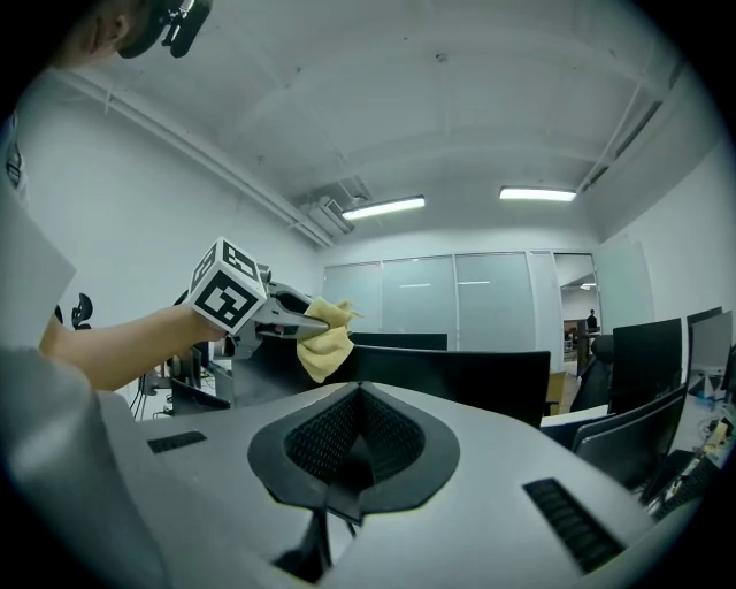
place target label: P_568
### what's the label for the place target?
The place target label is P_568.

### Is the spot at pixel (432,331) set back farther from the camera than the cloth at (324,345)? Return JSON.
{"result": true}

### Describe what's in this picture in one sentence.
A fisheye view of an office with monitors and frosted glass panels, where a person's arm holds out a gripper device with a black-and-white marker cube on it, gripping a yellow cloth.

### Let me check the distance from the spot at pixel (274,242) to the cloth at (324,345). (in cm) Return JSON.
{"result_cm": 282}

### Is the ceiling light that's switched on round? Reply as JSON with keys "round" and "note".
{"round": false, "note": "The lit ceiling lights are long and rectangular, and there are two of them."}

